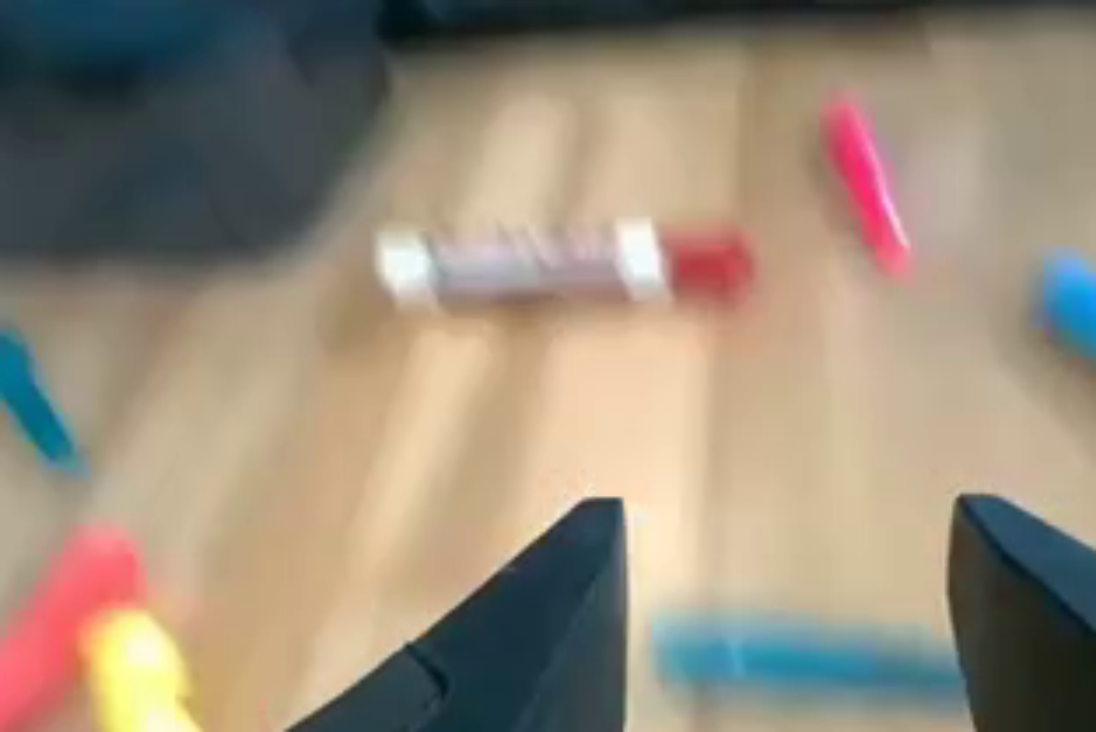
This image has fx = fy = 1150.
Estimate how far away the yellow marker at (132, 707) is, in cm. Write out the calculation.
Physical size ≈ 2.2 cm
Edge pixels: (96, 719), (186, 690)
Apparent size = √((186 − 96)² + (719 − 690)²) = 95 px
Depth = focal length × physical size ÷ apparent size = 1150 × 2.2 ÷ 95 = 26.6 cm
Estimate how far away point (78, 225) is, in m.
0.405
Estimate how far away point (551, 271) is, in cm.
36.6
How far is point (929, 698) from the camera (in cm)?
26.0
